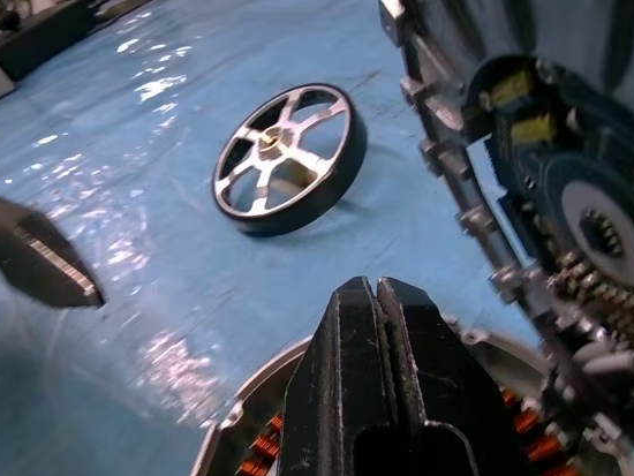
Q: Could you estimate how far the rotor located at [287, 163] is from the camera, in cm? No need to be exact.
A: 24 centimetres
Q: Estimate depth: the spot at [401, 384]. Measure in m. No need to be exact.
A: 0.07 metres
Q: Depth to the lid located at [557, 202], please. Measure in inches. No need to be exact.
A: 3 inches
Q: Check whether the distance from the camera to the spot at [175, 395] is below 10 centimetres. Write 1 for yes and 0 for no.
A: 0
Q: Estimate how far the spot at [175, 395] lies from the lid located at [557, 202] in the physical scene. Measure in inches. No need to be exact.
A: 6 inches
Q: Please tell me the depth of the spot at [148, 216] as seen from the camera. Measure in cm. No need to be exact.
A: 29 centimetres
